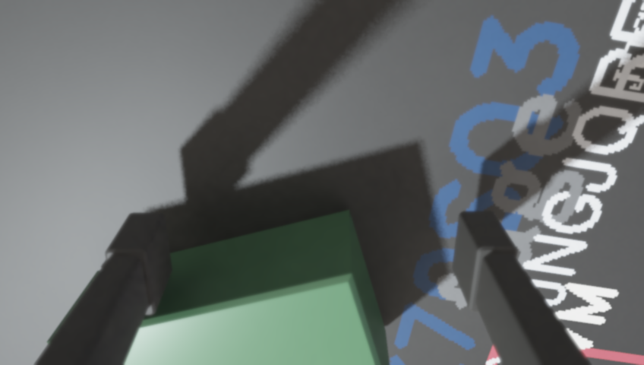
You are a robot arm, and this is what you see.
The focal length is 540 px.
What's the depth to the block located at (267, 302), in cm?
10.1cm.
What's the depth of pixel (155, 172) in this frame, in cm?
12.0cm.
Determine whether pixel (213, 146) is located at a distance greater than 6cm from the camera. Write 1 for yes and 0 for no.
1
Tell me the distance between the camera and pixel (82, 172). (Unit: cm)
12.1cm.
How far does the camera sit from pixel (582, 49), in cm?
10.6cm.
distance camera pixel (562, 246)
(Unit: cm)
12.5cm.
